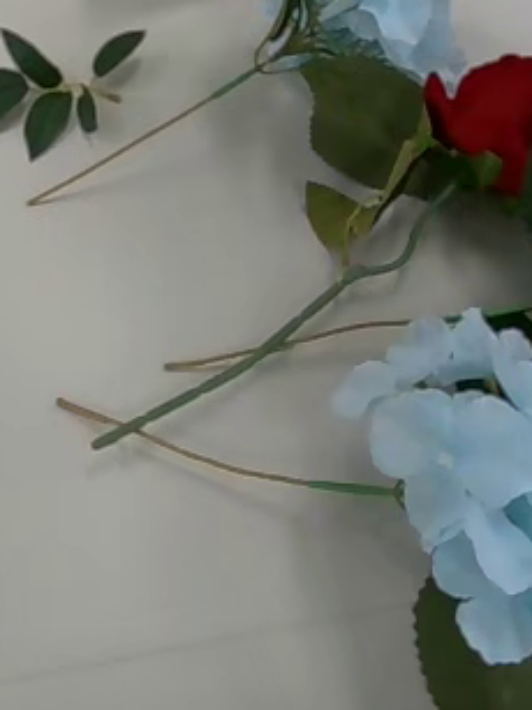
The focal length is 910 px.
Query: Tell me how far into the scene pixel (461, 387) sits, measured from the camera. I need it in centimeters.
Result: 36.7 centimeters
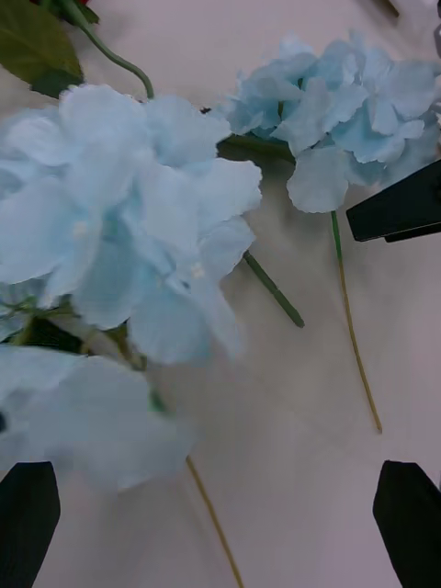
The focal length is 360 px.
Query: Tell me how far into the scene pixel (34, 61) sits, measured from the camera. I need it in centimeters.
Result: 20.1 centimeters
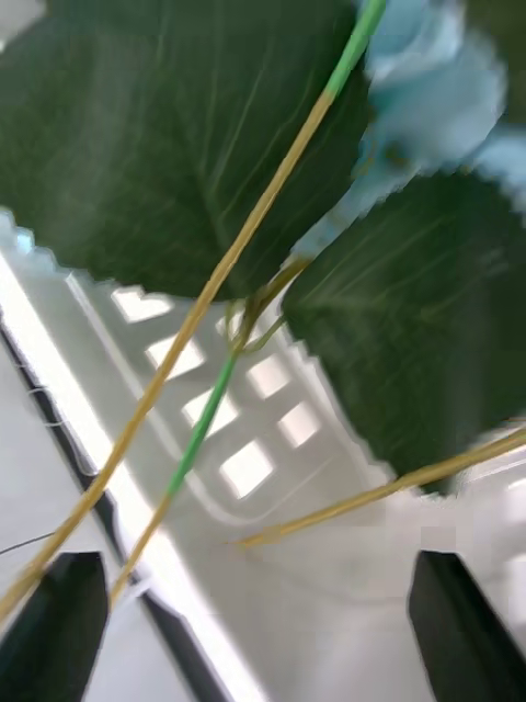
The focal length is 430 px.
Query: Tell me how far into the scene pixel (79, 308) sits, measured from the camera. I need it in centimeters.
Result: 15.6 centimeters
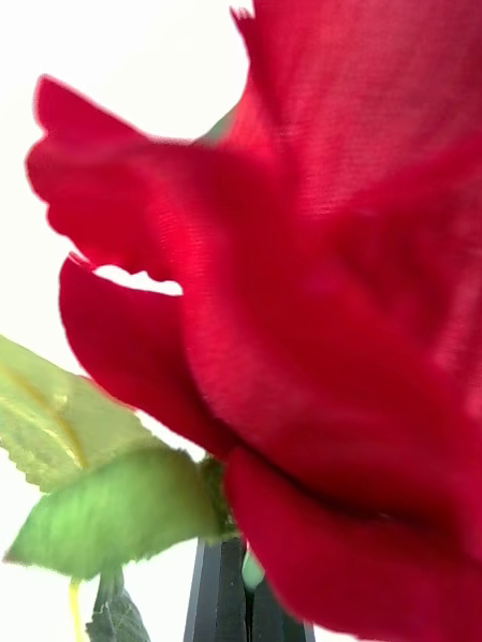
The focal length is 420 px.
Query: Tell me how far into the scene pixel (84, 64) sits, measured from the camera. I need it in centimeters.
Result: 21.4 centimeters
